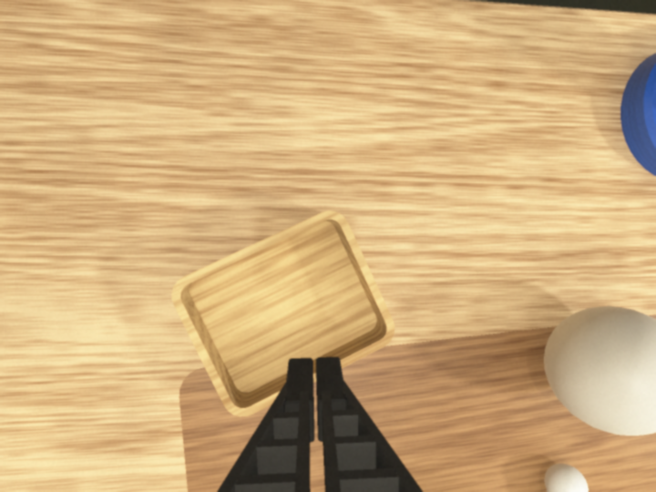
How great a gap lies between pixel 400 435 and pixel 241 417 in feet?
0.320

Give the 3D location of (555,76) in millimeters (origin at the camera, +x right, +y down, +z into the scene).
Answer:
(145, -108, 266)

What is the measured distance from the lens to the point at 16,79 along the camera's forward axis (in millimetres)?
225

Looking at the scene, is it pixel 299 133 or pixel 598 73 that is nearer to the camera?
pixel 299 133

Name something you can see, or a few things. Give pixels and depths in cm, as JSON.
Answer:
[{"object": "tray", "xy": [282, 310], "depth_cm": 24.3}, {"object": "ball", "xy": [606, 368], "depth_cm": 20.9}]

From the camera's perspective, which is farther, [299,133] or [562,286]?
[562,286]

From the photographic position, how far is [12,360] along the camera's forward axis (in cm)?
22.7

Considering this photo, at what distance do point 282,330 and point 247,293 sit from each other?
0.030 metres

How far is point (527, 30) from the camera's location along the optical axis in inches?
10.34

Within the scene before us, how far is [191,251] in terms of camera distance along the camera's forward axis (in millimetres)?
238

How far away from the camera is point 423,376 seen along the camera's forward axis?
10.14 inches

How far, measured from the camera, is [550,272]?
26.8cm

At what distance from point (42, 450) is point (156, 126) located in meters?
0.191

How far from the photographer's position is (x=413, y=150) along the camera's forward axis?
25.4 centimetres

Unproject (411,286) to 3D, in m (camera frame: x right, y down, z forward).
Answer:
(0.051, 0.025, 0.256)

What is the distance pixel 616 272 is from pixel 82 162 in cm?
33.5

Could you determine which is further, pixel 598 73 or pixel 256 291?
pixel 598 73

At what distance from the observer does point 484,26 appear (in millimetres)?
259
